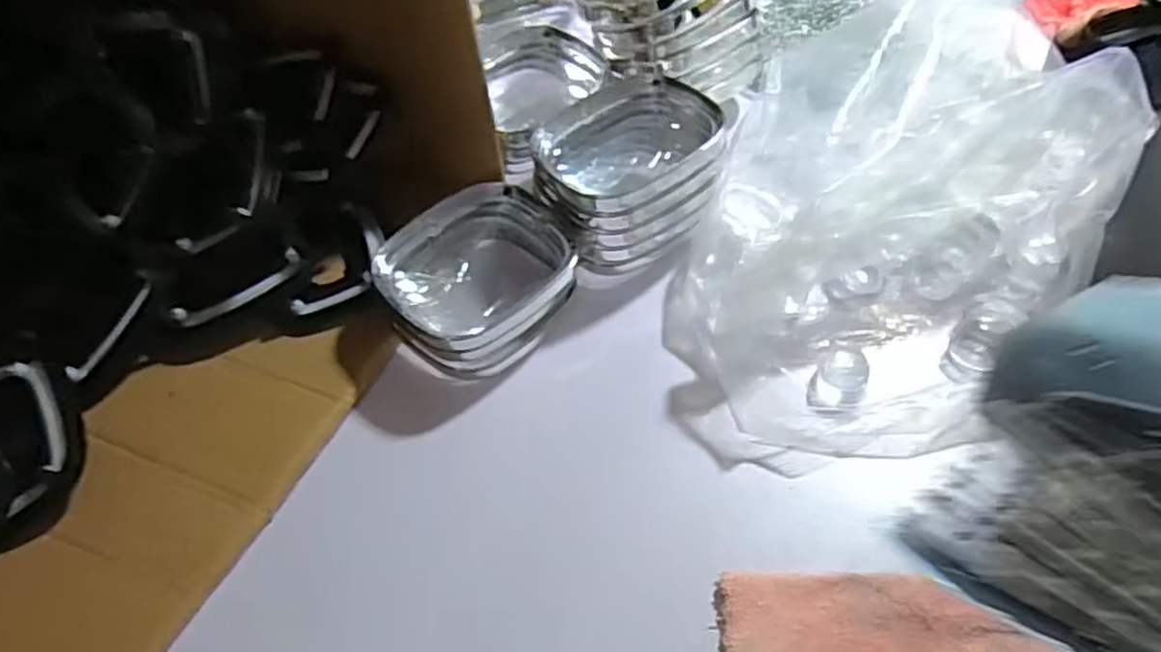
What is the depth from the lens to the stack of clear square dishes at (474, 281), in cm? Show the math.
Edges: (401, 340), (560, 225)
True size parallel to the image plane ~ 12.8 cm
Apparent size = sqrt((560 - 401)**2 + (340 - 225)**2) = 196 px
Focal length ~ 710 px
Distance = focal length * true size / apparent size = 710 * 12.8 / 196 = 46.4 cm
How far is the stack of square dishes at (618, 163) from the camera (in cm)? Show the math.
Edges: (625, 78), (625, 274)
True size parallel to the image plane ~ 13.5 cm
Apparent size = 274 - 78 = 196 px
Distance = focal length * true size / apparent size = 710 * 13.5 / 196 = 48.9 cm
